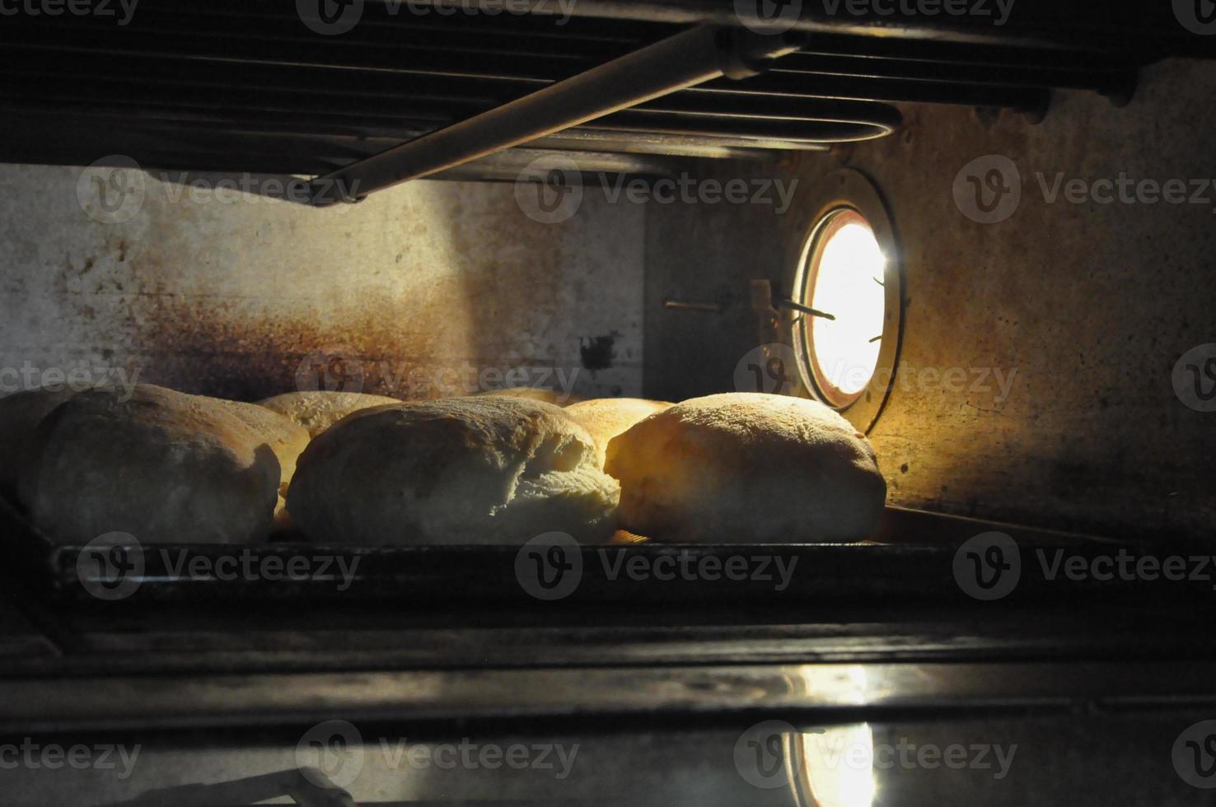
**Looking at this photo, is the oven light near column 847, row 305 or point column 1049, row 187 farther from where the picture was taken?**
the oven light near column 847, row 305

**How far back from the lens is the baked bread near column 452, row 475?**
about 96 centimetres

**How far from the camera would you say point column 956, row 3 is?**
about 93 centimetres

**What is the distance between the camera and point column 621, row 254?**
about 163 centimetres

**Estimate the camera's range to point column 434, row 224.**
about 156 centimetres

